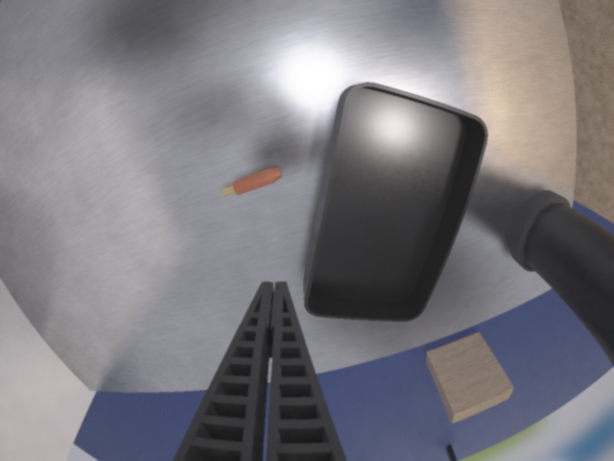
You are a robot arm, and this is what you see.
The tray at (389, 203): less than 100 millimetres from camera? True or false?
False.
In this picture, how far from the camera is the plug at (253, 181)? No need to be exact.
200 millimetres.
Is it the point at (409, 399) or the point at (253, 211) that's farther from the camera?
The point at (409, 399).
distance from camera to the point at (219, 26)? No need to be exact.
159 millimetres.
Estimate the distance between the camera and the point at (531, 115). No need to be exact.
191 millimetres.
